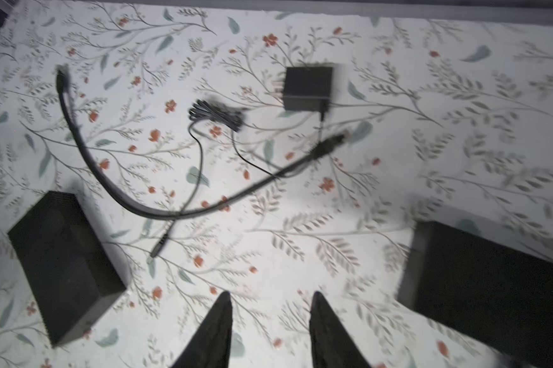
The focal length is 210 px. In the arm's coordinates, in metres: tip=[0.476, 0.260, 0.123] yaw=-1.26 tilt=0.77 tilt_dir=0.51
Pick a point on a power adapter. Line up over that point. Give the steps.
Power adapter: at (306, 87)
Where the gripper would land: (292, 273)
Offset right in the image: about 0.023 m
Offset up in the image: about 0.165 m
Image right, in the arm's axes = (cos(yaw), sin(yaw)) = (cos(-1.26), sin(-1.26)) = (0.306, -0.952)
Image up, in the arm's axes = (-sin(yaw), cos(yaw)) = (0.952, 0.306)
Move = offset right * image right + offset up * image up = 0.023 * (0.306, -0.952) + 0.165 * (0.952, 0.306) = (0.164, 0.029) m
New position = tip + move = (0.476, 0.260) + (0.164, 0.029) = (0.640, 0.289) m
Length of the move = sqrt(0.164^2 + 0.029^2) = 0.167 m
Lined up before moving (within 0.02 m)? 0.167 >= 0.02, so no
